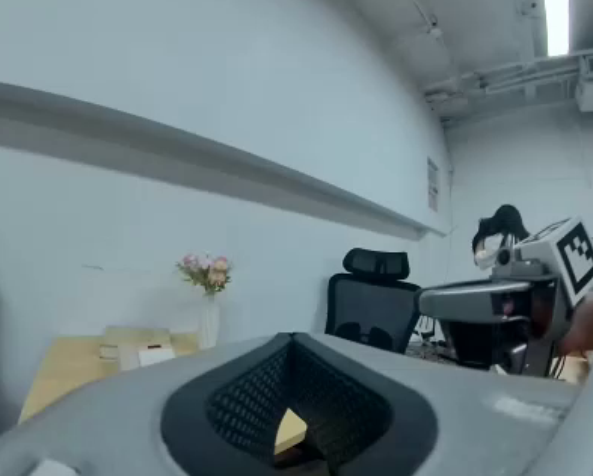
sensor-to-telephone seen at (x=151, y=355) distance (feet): 1.8
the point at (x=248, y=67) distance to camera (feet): 2.7
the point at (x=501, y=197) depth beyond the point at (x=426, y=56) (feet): 1.6
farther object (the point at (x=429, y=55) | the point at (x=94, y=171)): point at (x=429, y=55)
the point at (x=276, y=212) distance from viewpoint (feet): 3.7
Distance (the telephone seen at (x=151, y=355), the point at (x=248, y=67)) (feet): 3.7
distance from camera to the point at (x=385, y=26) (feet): 5.1
